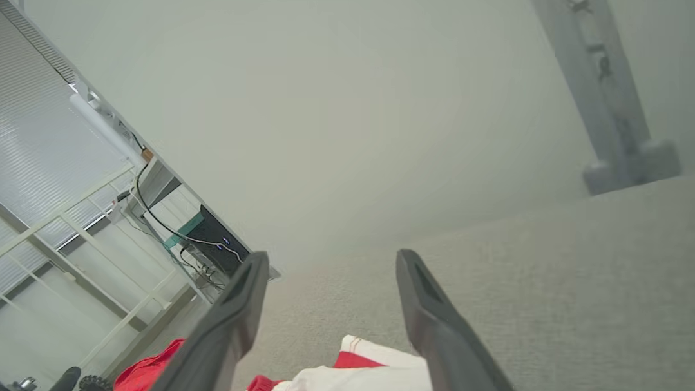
Question: Give the depth of the spot at pixel (142, 185) relative to the camera.
Answer: 121.2 cm

Question: Check the photo: how much farther is the spot at pixel (239, 9) than the spot at pixel (611, 360)?
Answer: 45.9 cm

Question: Next, the distance between the spot at pixel (142, 185) and the spot at pixel (75, 274).
Answer: 190.4 cm

Question: What's the camera depth reading for the spot at pixel (75, 274)?
Answer: 233.7 cm

Question: How far into the scene is the spot at pixel (429, 89), counting from the camera?
Answer: 55.7 cm

Question: Distance between the spot at pixel (239, 9) and the spot at pixel (636, 295) please
Answer: 69.4 cm

